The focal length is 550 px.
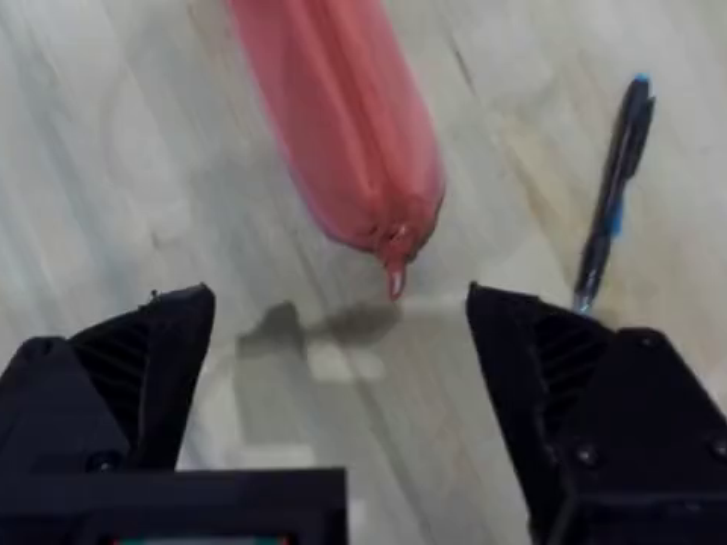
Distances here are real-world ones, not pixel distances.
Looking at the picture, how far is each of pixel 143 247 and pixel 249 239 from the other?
6.5cm

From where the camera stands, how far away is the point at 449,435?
326mm

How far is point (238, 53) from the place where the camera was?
1.080 ft

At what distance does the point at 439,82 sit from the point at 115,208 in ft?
0.68

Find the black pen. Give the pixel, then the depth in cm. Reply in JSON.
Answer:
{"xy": [612, 191], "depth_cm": 31.9}

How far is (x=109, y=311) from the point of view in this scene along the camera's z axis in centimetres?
33.1

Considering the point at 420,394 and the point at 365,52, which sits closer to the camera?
the point at 365,52

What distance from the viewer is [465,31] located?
0.33 meters

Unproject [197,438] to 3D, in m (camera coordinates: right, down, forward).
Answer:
(-0.100, 0.100, 0.330)

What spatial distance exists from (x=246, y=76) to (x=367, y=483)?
25.3 cm

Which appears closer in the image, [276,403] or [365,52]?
[365,52]

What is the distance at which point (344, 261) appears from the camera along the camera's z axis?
0.33 meters

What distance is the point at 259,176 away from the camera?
329mm

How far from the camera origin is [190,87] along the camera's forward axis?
33.0 centimetres

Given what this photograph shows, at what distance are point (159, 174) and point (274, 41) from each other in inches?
4.78

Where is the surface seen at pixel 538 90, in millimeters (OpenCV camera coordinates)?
(101, -106, 326)

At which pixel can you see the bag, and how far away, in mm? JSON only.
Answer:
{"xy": [340, 123], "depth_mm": 247}

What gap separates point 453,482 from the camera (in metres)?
0.33
